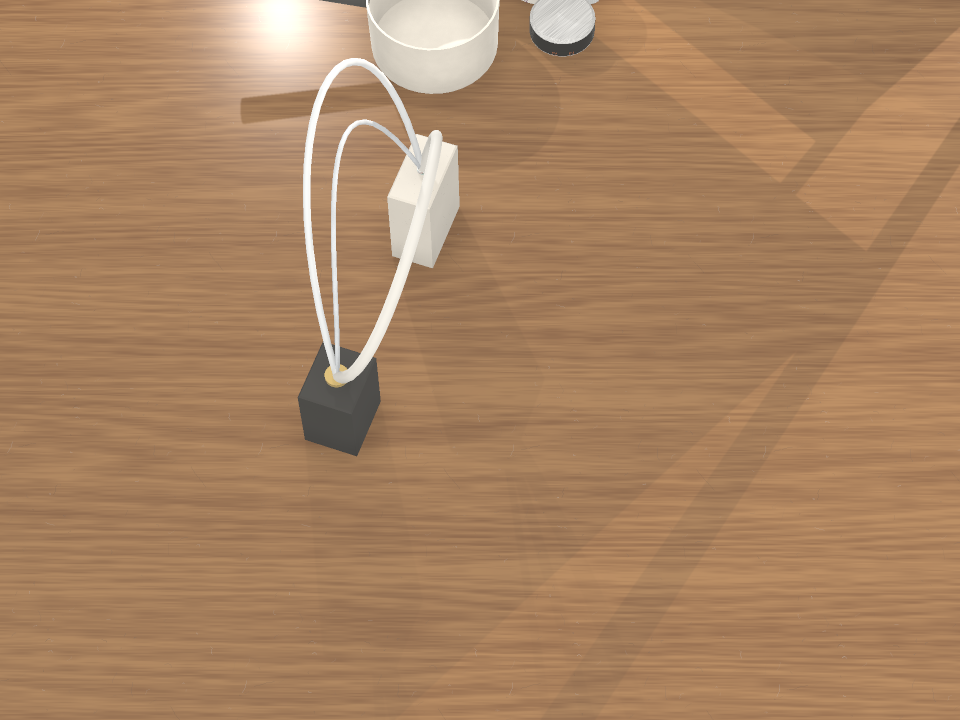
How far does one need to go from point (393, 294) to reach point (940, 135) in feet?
2.612

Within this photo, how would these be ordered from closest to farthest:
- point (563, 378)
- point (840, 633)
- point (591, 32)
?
point (840, 633) < point (563, 378) < point (591, 32)

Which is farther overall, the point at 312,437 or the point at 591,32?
the point at 591,32

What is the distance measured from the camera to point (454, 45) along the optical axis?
2745mm

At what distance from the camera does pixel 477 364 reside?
2.631 m

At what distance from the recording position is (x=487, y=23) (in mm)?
2761

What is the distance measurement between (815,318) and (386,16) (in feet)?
2.299

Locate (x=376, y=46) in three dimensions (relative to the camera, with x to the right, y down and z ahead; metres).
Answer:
(-0.132, -0.401, 2.806)

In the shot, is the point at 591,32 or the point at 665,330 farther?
the point at 591,32

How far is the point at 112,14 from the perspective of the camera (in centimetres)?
289.3

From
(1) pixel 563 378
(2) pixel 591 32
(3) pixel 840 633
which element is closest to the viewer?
(3) pixel 840 633

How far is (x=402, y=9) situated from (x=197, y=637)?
907 mm

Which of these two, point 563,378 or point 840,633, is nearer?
point 840,633

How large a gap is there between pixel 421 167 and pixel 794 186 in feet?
1.606

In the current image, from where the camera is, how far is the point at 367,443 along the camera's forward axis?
2.580 metres

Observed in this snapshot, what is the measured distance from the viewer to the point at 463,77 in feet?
9.218

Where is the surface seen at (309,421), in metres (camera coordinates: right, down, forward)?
(-0.197, 0.071, 2.533)

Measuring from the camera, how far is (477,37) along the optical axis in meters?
2.755

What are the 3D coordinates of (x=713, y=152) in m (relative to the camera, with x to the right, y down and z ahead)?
(0.295, -0.262, 2.777)

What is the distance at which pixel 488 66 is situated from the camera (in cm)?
284.0

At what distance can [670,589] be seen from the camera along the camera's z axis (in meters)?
2.486

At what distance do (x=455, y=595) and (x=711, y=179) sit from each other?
64.7 centimetres

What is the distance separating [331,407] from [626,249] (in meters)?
0.457
